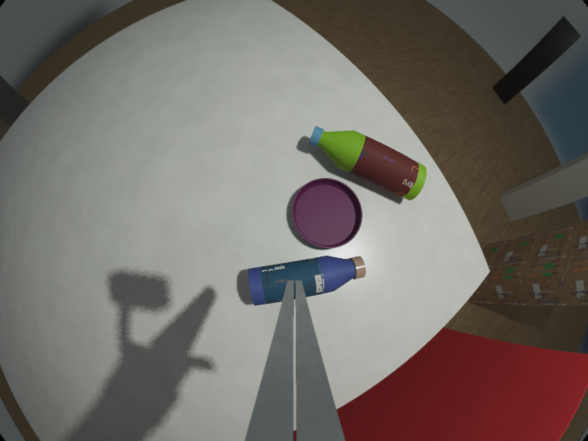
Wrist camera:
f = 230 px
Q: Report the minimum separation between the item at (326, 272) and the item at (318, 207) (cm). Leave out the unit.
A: 1.1
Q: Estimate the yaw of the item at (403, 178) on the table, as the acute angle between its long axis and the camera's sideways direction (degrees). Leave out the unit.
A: 21
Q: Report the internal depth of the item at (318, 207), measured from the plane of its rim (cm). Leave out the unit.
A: 1.3
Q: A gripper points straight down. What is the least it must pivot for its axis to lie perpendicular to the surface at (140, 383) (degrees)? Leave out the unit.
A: 0
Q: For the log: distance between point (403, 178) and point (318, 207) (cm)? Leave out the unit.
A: 13.0
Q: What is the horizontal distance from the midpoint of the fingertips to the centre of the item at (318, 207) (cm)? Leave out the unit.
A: 10.9
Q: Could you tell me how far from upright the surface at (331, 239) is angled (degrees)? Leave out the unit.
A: 89
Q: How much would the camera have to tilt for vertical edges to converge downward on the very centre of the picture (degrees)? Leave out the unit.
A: 13
